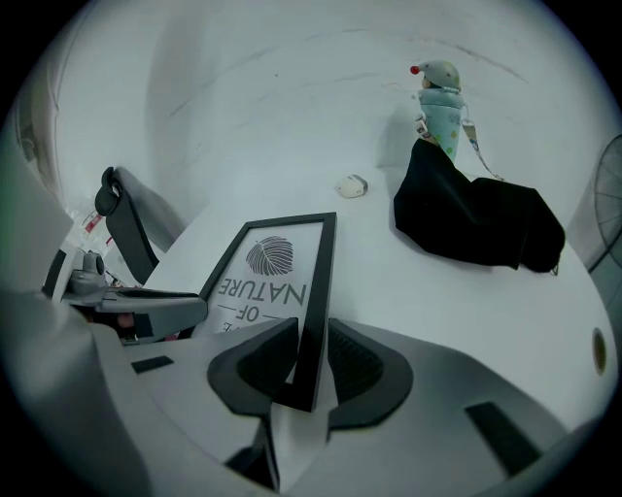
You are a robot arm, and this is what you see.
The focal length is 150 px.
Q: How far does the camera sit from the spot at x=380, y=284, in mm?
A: 132 millimetres.
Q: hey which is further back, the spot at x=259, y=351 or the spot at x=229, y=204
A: The spot at x=229, y=204.
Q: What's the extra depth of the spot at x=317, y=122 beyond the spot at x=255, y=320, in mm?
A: 148 millimetres.
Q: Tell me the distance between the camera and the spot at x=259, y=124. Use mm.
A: 282 millimetres.
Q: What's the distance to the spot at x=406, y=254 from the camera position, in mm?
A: 145 millimetres.
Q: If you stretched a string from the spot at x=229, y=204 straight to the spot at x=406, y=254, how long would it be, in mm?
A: 417 millimetres.
